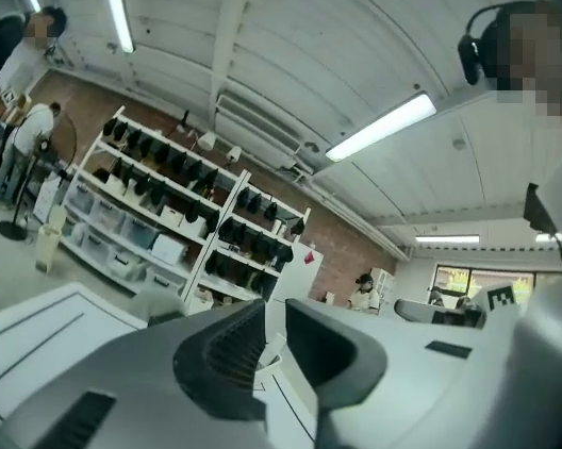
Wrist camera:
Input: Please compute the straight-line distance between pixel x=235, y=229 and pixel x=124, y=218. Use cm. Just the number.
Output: 144.5
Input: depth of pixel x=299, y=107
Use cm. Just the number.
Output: 184.1
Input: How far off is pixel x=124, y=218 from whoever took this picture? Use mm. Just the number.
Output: 1483
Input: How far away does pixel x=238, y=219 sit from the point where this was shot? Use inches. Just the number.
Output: 78.8
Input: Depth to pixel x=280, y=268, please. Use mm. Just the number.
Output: 2243
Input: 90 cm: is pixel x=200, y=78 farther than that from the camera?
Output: yep
